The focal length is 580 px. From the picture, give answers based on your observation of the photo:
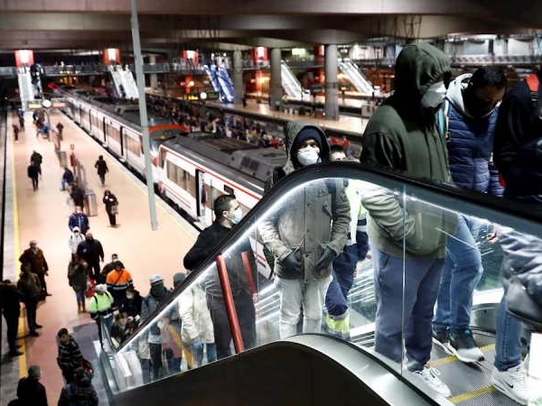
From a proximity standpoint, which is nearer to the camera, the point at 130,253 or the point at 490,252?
the point at 490,252

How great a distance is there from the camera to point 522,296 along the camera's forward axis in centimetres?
220

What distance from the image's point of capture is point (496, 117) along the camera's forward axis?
4318 mm

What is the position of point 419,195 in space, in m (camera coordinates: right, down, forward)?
(0.68, -0.03, 2.58)

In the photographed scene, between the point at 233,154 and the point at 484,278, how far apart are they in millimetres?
12542

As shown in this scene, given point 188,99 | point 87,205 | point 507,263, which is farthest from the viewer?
point 188,99

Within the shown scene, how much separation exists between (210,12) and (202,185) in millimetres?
9413

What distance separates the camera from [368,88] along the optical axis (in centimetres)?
5976

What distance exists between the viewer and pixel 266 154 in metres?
14.6

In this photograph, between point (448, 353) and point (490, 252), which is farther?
point (448, 353)

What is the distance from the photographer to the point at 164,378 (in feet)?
20.3

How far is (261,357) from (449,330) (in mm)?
1440

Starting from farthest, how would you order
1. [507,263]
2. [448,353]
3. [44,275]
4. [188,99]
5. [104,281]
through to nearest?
[188,99] > [44,275] > [104,281] > [448,353] > [507,263]

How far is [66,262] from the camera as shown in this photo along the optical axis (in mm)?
15326

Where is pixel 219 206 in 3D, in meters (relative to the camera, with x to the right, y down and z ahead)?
(-0.53, 0.03, 5.94)

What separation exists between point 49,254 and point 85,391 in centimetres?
945

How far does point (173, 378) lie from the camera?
584 centimetres

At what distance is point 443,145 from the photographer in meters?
3.65

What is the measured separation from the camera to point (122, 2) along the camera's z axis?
842 inches

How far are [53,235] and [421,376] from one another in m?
16.5

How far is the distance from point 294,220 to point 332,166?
71 cm

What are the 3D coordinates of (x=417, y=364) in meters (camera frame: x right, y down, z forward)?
(0.74, 0.82, 2.86)

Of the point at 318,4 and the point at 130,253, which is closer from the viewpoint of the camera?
the point at 130,253
